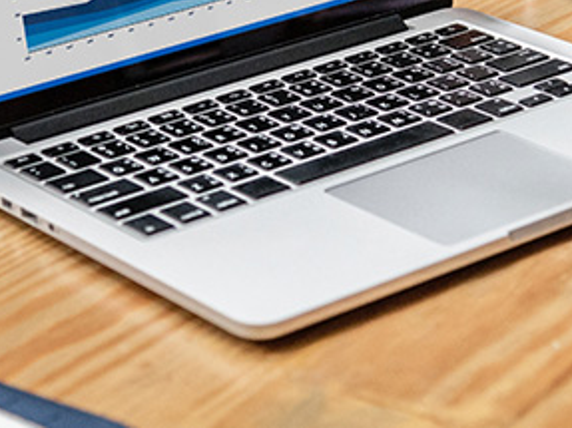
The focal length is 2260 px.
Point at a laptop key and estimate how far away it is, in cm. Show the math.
Position in the image: (363, 152)
Endpoints: (280, 176), (449, 130)
Apparent span = sqrt((449 - 280)**2 + (176 - 130)**2) = 175 px
True span ~ 7.4 cm
Depth = focal length * true span / apparent span = 2260 * 7.4 / 175 = 95.6 cm
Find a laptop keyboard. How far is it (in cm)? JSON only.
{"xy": [301, 126], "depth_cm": 98.4}
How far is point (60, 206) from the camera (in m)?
0.929
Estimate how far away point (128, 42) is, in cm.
102.0
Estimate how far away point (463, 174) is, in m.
0.945
